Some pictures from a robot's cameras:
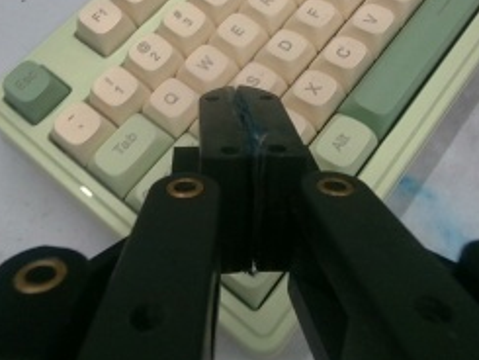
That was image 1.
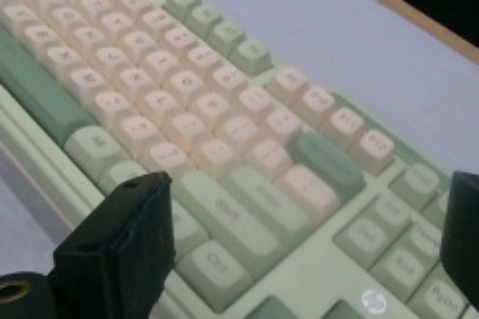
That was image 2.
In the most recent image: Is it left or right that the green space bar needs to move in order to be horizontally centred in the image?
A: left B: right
B: right
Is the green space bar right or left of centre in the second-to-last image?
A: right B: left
A: right
